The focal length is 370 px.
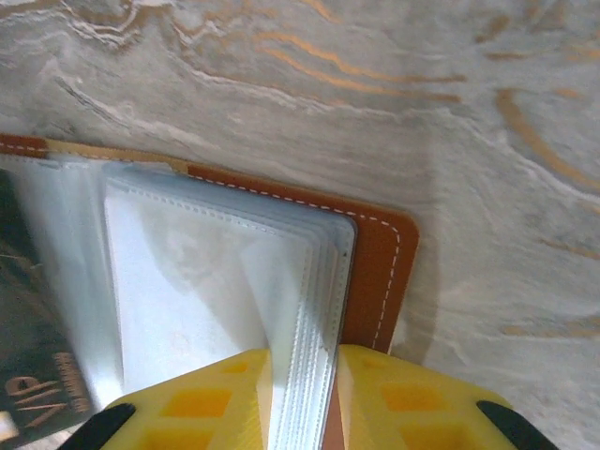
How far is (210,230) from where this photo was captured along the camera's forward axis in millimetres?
83

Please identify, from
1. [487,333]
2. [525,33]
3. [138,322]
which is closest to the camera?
[525,33]

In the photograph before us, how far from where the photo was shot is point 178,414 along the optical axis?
0.067m

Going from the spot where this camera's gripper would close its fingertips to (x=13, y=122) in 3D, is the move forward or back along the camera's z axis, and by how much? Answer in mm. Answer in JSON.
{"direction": "forward", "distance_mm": 20}

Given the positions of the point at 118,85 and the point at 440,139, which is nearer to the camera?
the point at 440,139

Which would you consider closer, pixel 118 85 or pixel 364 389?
pixel 364 389

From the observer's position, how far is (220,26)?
0.257 ft

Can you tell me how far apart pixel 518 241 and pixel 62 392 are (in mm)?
140

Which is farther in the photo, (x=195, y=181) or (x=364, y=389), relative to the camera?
(x=195, y=181)

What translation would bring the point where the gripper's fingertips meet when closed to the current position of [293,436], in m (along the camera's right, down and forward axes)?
(-0.003, 0.024, 0.010)

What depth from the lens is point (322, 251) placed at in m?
0.078

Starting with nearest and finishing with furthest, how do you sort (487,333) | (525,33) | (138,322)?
(525,33) → (487,333) → (138,322)

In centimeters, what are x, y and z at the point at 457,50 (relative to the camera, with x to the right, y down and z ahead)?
(2.8, -3.1, 6.5)

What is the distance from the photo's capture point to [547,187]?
67 millimetres

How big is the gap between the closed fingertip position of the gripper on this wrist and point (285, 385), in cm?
0.8

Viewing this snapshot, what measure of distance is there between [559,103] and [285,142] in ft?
0.171

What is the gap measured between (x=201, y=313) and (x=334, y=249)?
4.0 centimetres

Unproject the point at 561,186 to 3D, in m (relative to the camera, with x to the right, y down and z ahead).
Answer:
(0.048, -0.007, 0.067)

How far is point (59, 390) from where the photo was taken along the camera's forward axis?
0.118 metres

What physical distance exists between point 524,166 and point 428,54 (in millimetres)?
27

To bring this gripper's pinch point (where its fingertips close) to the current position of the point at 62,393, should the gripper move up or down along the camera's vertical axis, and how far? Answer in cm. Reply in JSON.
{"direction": "down", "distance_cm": 1.9}

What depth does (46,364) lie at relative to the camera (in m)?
0.115

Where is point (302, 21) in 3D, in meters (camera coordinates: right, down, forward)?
(0.000, -0.041, 0.072)

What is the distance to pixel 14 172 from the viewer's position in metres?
0.106

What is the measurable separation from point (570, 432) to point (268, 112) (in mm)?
101

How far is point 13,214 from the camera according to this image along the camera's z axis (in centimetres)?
10.7
